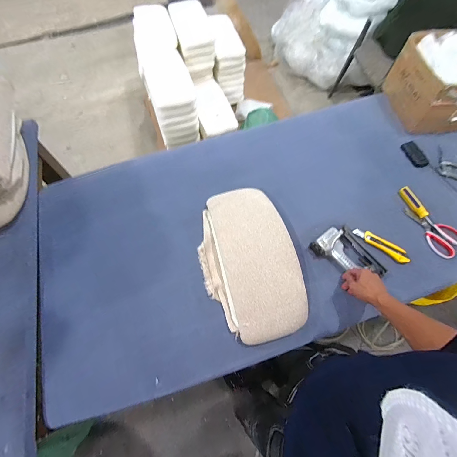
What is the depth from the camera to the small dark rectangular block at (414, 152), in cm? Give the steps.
Opposite edges: (405, 142), (424, 167)
Actual size across the view ≈ 11.1 cm
Apparent size = √((424 − 405)² + (167 − 142)²) = 31 px
Focal length ≈ 240 px
Depth = focal length × actual size / apparent size = 240 × 11.1 / 31 = 85.9 cm
